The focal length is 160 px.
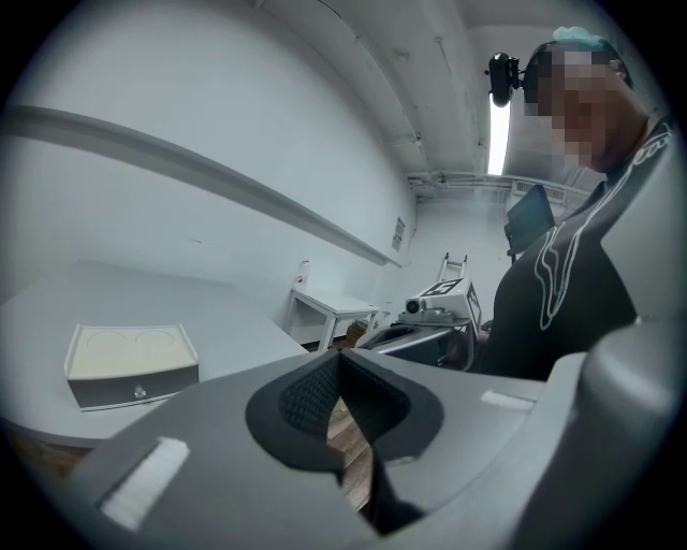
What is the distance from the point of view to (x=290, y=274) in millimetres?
1402

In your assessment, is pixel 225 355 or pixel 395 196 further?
pixel 395 196

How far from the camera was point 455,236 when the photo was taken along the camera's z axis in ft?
8.675

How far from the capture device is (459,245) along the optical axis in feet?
8.478

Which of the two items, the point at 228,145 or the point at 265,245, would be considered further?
the point at 265,245

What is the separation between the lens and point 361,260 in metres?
2.171

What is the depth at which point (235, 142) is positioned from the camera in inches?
28.33

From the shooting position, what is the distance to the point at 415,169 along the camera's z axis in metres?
2.293

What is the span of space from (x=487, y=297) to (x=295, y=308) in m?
2.979

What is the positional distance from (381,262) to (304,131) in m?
2.085

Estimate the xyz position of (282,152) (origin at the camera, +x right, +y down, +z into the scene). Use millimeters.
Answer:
(-430, -878, 960)

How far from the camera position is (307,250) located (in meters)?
1.488

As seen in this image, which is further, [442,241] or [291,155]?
[442,241]

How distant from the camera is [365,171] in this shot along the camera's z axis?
1.669 meters

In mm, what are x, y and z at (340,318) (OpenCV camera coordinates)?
(-17, 343, 1236)

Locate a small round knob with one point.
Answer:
[139,394]

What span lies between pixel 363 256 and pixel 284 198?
1337mm

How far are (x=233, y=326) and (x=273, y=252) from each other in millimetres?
840
